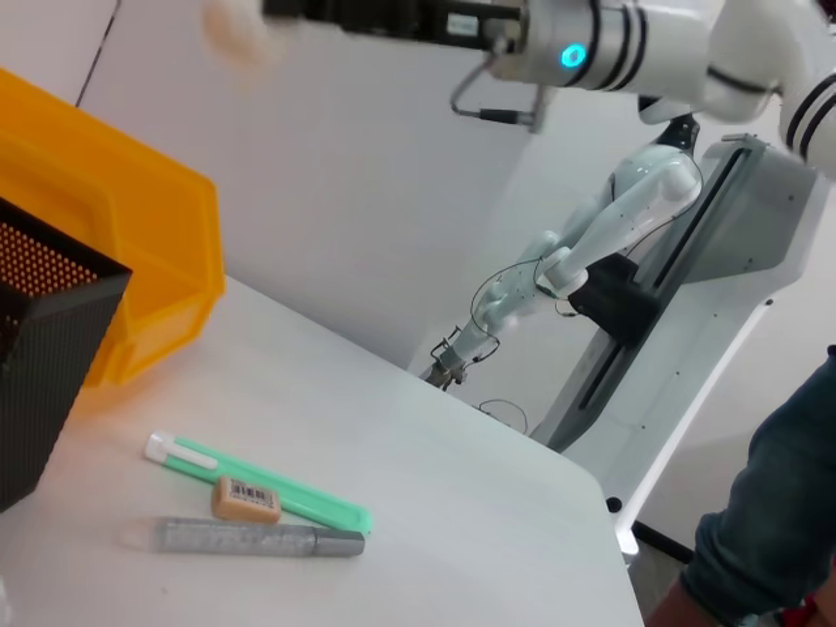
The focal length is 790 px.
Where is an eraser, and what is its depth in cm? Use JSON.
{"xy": [244, 502], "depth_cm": 39.8}
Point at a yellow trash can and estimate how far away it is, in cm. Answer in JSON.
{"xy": [76, 173], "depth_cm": 37.3}
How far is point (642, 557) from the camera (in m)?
2.877
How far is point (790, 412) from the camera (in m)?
1.286
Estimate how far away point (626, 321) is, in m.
2.034
